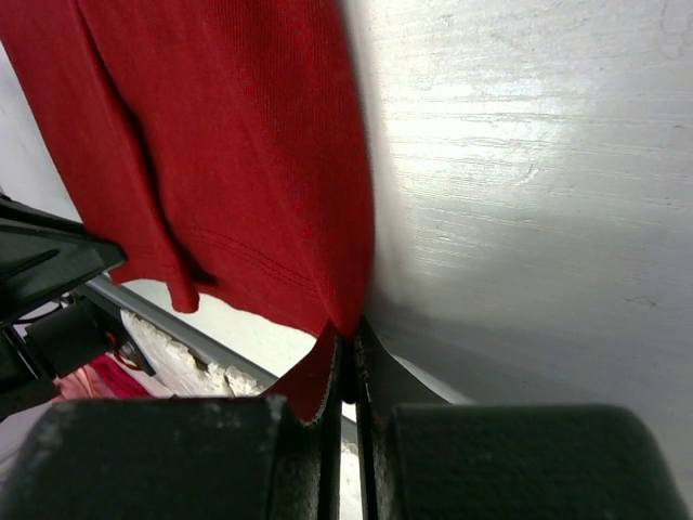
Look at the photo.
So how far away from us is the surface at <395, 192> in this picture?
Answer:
Approximately 108 mm
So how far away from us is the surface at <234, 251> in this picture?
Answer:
Approximately 164 mm
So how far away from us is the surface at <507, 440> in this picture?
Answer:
Approximately 32 mm
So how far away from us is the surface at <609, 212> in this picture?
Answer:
Approximately 77 mm
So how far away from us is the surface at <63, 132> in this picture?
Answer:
Approximately 229 mm
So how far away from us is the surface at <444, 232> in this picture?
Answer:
Approximately 104 mm
